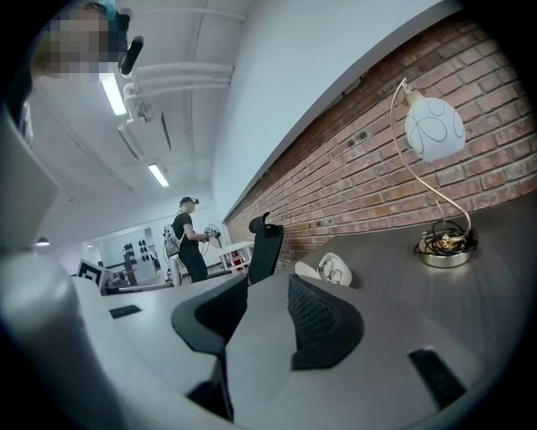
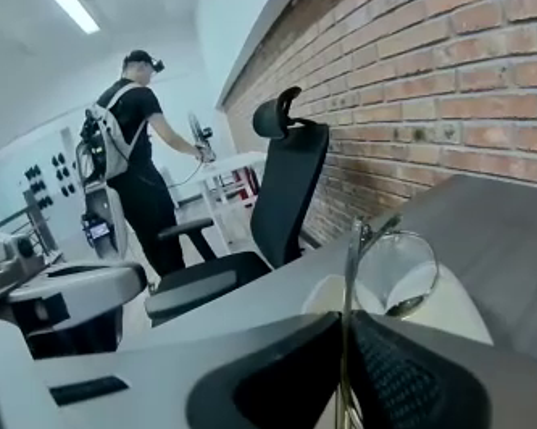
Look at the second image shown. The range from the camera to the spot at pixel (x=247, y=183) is 1.8 m.
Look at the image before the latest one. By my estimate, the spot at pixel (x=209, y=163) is 3.5 m from the camera.
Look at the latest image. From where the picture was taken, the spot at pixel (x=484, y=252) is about 0.2 m away.
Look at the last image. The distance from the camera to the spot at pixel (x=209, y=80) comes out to 3.8 m.
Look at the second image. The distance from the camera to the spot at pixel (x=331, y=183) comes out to 1.2 m.
